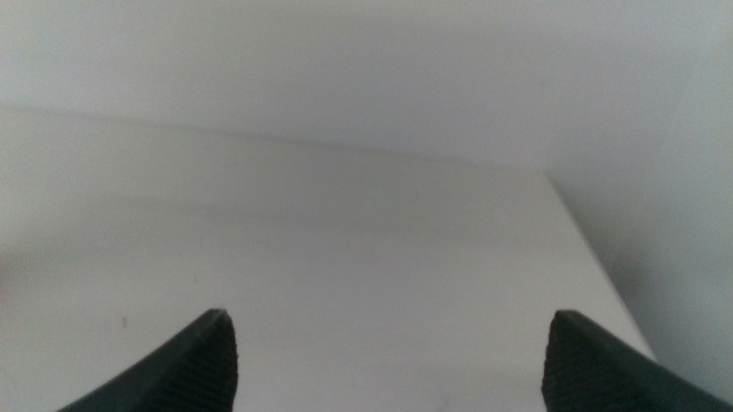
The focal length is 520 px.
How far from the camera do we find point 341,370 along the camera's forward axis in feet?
1.069

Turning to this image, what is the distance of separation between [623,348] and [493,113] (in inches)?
22.16

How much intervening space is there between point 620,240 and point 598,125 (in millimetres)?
173

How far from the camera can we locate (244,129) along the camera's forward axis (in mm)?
660

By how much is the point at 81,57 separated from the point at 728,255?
29.08 inches

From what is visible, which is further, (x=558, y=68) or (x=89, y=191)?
(x=558, y=68)

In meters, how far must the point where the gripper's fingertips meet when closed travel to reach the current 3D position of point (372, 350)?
0.234

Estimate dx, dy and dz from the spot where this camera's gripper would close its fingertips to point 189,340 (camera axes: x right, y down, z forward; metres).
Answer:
(-0.040, -0.007, -0.020)

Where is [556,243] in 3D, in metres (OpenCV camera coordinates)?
(0.187, 0.033, 0.493)

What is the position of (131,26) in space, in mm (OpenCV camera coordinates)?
(-266, -212, 607)

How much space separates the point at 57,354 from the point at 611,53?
1.972ft

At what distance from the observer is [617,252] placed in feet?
2.318

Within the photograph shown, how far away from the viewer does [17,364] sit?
12.08 inches

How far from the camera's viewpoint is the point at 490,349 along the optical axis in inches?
14.01

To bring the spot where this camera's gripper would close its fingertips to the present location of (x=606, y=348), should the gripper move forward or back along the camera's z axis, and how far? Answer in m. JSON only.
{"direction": "back", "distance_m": 0.024}

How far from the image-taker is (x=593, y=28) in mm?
575

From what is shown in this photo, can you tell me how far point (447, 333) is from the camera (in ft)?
1.202

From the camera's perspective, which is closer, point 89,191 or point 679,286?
point 89,191

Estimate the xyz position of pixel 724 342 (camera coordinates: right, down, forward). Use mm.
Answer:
(344, 126, 487)

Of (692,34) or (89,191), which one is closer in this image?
(89,191)

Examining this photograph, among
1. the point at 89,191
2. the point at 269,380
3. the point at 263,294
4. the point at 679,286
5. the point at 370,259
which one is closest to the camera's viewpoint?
the point at 269,380

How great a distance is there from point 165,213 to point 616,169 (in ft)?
1.752

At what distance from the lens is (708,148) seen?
549mm

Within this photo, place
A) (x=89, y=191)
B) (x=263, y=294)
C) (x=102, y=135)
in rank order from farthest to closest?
(x=102, y=135) > (x=89, y=191) > (x=263, y=294)

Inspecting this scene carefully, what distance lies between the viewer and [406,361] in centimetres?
33.9

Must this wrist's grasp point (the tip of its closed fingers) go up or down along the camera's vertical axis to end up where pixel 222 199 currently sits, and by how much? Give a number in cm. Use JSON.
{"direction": "up", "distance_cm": 4.1}

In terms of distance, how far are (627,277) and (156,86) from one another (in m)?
0.645
